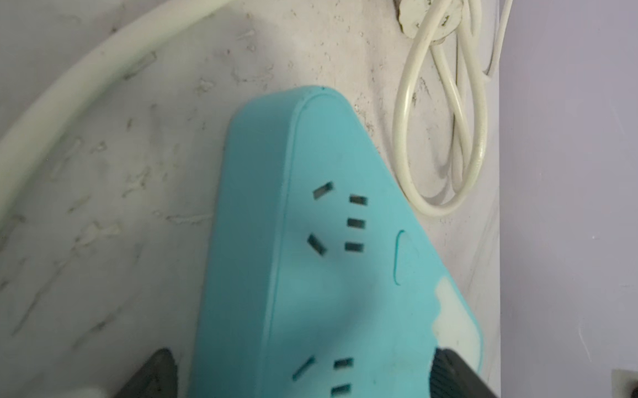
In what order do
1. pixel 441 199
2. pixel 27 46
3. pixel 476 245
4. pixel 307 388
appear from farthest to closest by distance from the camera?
pixel 476 245 > pixel 441 199 > pixel 307 388 > pixel 27 46

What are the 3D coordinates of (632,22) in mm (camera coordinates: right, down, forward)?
(351, -187, 410)

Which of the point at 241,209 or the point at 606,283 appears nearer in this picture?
the point at 241,209

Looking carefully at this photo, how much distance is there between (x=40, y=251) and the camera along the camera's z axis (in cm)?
7.6

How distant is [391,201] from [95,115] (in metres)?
0.09

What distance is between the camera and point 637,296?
44.9cm

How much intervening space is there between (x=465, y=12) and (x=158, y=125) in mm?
179

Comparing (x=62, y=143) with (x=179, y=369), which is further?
(x=179, y=369)

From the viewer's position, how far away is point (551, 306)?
1.637ft

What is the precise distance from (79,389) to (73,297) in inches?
0.76

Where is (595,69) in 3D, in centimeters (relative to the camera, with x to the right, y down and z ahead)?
(32.4, -14.4, 43.4)

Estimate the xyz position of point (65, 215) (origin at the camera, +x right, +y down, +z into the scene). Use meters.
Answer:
(-0.054, 0.003, 0.079)

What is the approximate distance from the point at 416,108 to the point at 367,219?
0.14 meters

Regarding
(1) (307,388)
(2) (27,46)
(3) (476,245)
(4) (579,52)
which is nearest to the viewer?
(2) (27,46)

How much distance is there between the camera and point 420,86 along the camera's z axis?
0.768 ft

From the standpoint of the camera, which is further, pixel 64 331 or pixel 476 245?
pixel 476 245

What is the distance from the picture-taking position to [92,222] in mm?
84

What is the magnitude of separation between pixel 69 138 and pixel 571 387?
0.61 metres

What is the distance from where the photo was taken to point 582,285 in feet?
1.56

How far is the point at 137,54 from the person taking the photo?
8.4cm

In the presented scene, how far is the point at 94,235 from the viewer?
0.08 metres

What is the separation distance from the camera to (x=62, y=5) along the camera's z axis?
0.242ft

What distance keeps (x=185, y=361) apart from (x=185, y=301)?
0.01m
